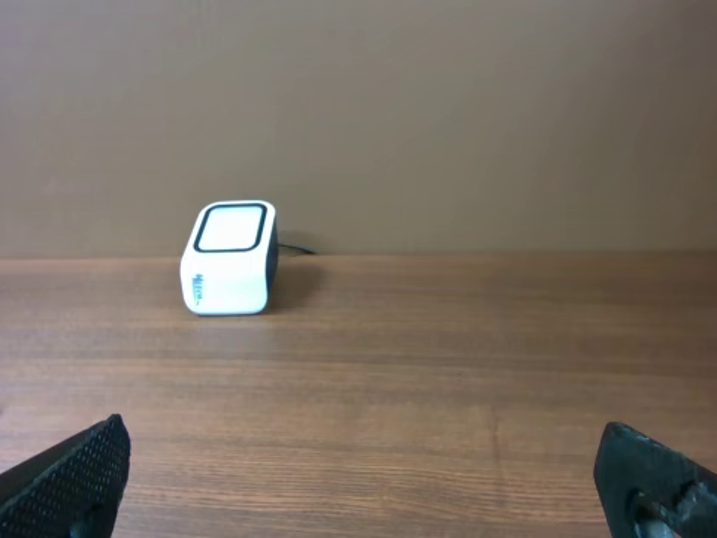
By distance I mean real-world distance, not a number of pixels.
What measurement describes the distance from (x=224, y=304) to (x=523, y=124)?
1.264ft

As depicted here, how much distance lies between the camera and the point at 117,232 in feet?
2.151

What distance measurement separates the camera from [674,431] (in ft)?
1.102

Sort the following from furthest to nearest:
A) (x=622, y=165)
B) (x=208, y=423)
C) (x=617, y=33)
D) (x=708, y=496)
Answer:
(x=622, y=165) → (x=617, y=33) → (x=208, y=423) → (x=708, y=496)

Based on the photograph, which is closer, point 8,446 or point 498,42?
point 8,446

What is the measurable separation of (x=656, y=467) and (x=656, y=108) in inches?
22.52

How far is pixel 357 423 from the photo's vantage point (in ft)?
1.176

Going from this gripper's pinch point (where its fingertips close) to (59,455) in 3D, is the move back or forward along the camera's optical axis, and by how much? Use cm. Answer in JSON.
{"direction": "back", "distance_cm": 1.9}

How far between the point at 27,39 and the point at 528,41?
1.843ft

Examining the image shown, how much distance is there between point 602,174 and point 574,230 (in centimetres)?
7.5

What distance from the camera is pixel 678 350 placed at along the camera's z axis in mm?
419

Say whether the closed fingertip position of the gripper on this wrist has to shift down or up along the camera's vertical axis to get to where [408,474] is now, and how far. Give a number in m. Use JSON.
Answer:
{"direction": "down", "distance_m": 0.099}

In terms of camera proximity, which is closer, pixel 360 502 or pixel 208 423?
pixel 360 502

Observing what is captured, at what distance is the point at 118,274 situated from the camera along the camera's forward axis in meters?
0.615

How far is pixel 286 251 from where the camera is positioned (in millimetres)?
645

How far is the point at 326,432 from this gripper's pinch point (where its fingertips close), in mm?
272

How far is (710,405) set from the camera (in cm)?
35.7

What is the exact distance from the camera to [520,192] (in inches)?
22.98

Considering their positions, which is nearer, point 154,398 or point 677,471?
point 677,471

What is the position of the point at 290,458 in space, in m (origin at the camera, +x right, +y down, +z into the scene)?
(-0.046, 0.129, 0.332)

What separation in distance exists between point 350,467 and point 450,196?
1.211ft

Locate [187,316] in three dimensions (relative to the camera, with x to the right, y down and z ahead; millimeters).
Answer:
(-180, 50, 513)

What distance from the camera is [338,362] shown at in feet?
1.407

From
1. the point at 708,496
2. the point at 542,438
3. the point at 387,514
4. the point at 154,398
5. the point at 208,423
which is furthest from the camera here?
the point at 154,398

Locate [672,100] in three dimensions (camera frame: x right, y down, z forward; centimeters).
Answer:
(34.5, -18.4, 52.3)

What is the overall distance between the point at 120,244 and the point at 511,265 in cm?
51.8

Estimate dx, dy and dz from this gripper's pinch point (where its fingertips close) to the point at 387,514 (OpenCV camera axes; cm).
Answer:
(1.7, 11.2, 19.4)
